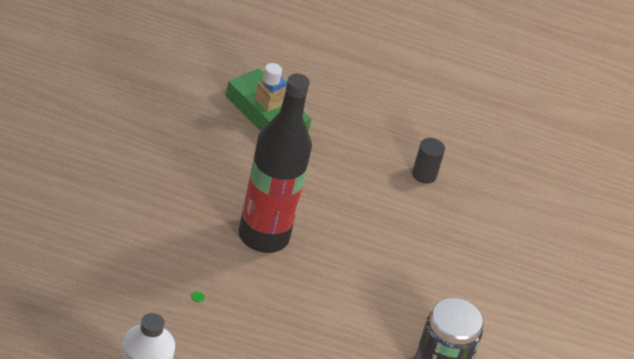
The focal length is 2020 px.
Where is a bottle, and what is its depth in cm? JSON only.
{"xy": [277, 173], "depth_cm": 278.5}
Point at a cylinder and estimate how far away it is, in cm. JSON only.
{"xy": [428, 160], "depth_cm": 302.0}
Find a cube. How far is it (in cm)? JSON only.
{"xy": [269, 97], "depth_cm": 303.8}
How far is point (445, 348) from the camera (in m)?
2.717
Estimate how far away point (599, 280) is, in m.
2.973
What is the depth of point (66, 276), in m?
2.801
